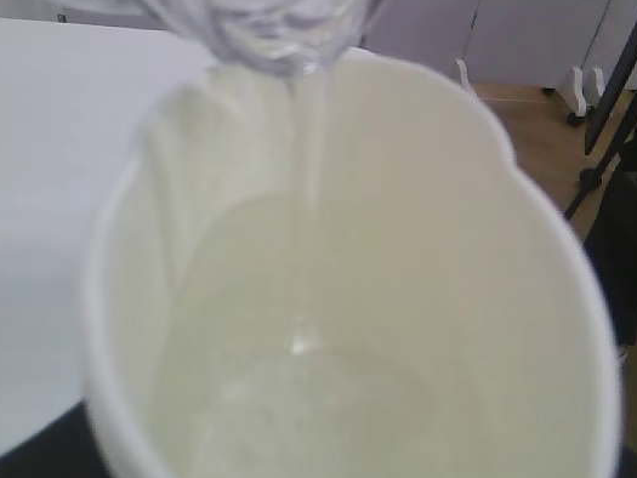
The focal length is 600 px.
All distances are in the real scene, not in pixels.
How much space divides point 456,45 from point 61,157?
1692mm

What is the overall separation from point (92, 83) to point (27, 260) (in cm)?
17.1

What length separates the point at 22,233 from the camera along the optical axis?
0.281 meters

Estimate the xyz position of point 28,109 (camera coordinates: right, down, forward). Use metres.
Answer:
(-0.179, -0.080, 0.361)

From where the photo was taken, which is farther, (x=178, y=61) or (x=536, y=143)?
(x=536, y=143)

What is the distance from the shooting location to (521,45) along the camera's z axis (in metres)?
1.884

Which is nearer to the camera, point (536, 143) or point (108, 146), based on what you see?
point (108, 146)

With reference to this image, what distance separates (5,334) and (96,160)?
0.123 meters

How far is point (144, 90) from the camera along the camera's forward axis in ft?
1.295

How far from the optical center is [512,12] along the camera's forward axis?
1.793 metres

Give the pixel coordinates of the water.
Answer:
(310,171)

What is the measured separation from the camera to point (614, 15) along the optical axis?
6.160ft

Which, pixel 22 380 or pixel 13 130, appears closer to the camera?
pixel 22 380

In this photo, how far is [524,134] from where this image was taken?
1.879 meters

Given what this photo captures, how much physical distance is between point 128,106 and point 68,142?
2.08 inches

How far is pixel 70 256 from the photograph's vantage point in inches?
10.76

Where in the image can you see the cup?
[352,329]

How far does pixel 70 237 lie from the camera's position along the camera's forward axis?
28.2cm

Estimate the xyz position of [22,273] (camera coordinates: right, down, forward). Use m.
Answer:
(-0.130, 0.015, 0.262)
